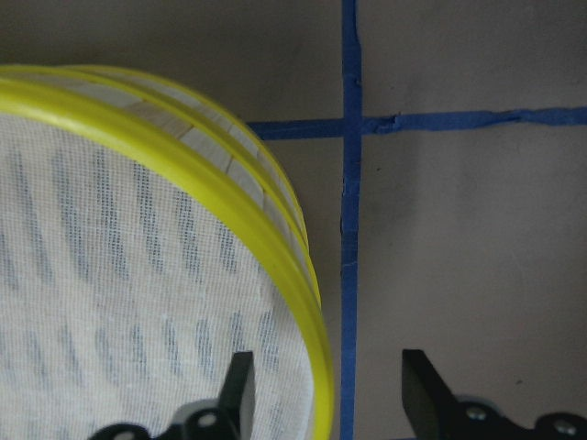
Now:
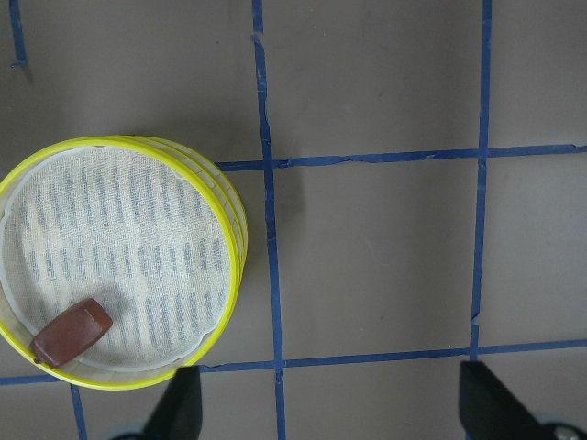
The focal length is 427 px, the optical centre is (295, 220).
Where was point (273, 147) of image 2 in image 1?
[367, 90]
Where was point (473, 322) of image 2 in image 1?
out of view
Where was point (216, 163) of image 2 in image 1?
[252, 124]
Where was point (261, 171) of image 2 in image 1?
[339, 141]
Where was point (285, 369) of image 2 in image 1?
out of view
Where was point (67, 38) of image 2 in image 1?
out of view
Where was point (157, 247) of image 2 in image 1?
[136, 333]
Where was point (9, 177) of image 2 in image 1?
out of view
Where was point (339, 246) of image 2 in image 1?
[469, 274]
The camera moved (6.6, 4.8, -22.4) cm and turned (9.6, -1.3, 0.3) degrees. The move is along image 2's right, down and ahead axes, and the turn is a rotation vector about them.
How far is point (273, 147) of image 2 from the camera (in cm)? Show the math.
Match in image 1: (367, 90)
Lens distortion: small
Corrected for the turn = (367, 90) rotated by (-9.6, 1.3, -0.3) degrees = (374, 164)
Parallax in x = 374 - 273 = 101 px
Pixels from centre = 374 - 295 = 79 px
Depth = (focal length * move right - pixels from centre * move ahead) / parallax = (427 * 6.6 - 79 * (-22.4)) / 101 = (2818.2 - (-1769.6)) / 101 = 4587.8 / 101 = 45.4 cm
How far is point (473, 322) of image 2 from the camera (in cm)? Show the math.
Match in image 1: out of view, so can't triangulate
Depth by eye: about 50.6 cm
